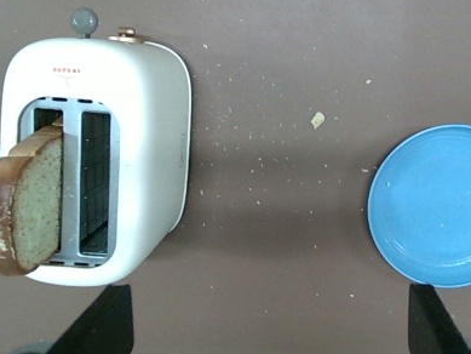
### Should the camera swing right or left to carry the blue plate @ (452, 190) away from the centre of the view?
Left

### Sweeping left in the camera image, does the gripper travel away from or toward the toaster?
Toward

